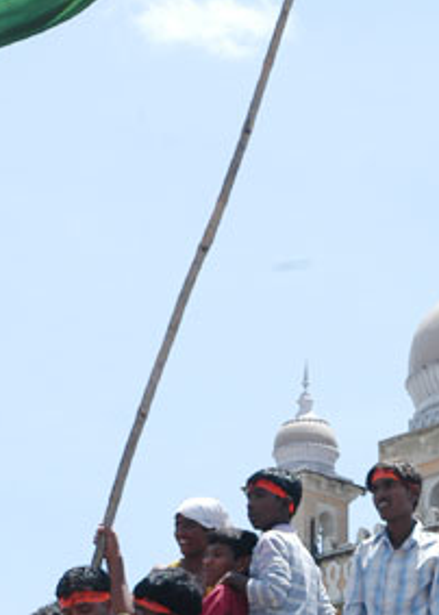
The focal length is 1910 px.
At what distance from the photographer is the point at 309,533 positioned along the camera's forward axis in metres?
37.4

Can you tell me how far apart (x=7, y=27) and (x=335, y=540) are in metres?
29.2

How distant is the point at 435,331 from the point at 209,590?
3139cm

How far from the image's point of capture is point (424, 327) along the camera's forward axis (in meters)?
38.3

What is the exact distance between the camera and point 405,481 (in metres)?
6.80

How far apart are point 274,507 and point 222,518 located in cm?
23

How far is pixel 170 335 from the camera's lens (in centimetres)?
706

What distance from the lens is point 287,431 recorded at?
39357 mm

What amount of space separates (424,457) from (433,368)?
9.29 feet

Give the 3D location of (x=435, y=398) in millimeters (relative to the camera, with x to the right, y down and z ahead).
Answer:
(4203, 1777, 37250)

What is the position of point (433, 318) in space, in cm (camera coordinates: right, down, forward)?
(427, 22, 3825)

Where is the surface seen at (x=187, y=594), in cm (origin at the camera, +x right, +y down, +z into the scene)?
(-9, 82, 543)

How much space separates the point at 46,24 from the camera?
8949 mm

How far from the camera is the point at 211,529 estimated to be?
687 centimetres

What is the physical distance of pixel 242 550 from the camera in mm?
6769

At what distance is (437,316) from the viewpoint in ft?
125
